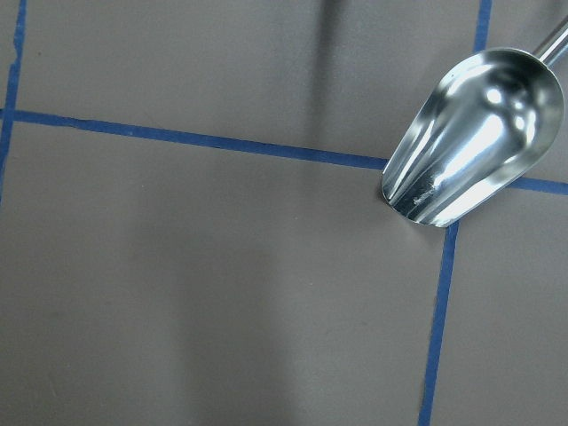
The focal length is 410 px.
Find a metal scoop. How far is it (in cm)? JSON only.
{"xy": [490, 120], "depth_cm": 32.3}
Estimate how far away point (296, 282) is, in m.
0.36
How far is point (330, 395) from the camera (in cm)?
35.6
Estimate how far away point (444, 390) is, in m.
0.35
